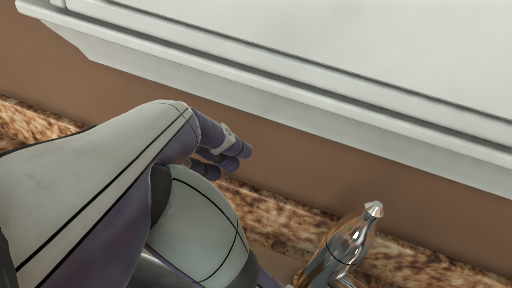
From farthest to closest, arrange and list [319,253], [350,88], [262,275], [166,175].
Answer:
[319,253] > [350,88] > [262,275] > [166,175]

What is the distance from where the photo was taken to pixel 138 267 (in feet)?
1.404

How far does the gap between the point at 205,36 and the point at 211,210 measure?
8.86 inches

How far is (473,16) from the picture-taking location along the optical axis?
0.627 feet

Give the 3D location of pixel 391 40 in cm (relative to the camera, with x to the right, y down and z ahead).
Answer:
(11.3, -8.7, 21.5)

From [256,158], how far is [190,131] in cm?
28.6

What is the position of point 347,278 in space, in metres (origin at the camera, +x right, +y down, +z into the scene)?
(0.115, 0.169, 0.323)

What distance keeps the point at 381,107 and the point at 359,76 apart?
0.144ft

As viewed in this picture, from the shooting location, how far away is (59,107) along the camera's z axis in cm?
46.2

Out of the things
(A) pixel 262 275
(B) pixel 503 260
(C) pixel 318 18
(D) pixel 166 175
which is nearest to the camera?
(D) pixel 166 175

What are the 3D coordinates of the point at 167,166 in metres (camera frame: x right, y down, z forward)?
(-0.031, 0.008, 0.089)

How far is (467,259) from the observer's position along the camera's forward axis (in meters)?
0.391

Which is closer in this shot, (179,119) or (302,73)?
(179,119)

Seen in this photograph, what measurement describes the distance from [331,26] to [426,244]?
0.368 meters

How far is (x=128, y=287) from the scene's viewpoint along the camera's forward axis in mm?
494

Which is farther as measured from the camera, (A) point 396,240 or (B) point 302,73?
(A) point 396,240

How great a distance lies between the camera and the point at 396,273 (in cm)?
42.8

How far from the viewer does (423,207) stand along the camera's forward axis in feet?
1.174

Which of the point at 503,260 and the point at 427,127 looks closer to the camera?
the point at 427,127

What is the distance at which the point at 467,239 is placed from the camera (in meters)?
0.368

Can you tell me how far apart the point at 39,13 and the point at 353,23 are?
34.8cm

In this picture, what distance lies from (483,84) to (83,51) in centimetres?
45.6

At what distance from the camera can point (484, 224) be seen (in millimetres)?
345
